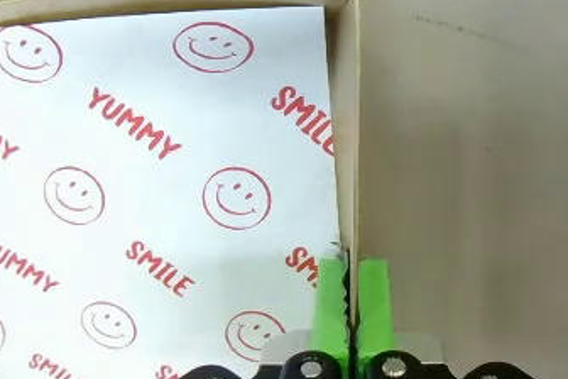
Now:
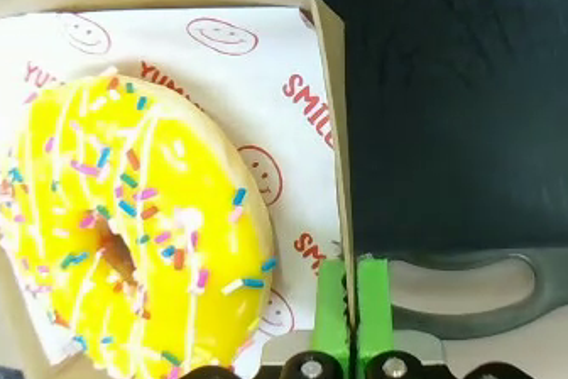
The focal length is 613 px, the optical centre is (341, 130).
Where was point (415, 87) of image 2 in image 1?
out of view
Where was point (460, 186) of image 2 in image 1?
out of view
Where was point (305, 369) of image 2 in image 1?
on the gripper
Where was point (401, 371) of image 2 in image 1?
on the gripper
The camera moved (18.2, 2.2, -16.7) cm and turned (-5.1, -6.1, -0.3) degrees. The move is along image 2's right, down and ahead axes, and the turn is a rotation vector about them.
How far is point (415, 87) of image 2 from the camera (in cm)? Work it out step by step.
Match in image 1: out of view, so can't triangulate
Depth ≈ 28.4 cm
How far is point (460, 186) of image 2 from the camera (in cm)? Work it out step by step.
Match in image 1: out of view, so can't triangulate
Depth ≈ 30.0 cm
